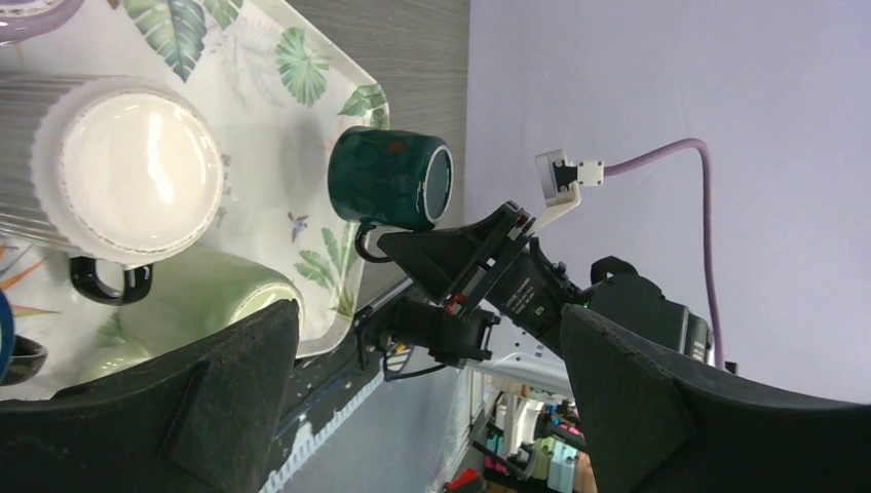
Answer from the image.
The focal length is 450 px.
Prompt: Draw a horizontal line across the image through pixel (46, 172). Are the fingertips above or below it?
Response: The fingertips appear below pixel (46, 172) in the image.

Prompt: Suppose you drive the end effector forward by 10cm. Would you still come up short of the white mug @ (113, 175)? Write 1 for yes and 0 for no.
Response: 0

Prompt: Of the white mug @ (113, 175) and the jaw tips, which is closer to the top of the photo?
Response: The white mug @ (113, 175) is nearer the top of the photo than the jaw tips.

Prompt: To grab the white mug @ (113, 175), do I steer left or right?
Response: Left, as far as I can tell.

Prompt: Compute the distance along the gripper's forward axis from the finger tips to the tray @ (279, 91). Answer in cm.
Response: Approximately 27.1cm.

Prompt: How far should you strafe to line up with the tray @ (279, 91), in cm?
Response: Estimate: 13.3cm to the left.

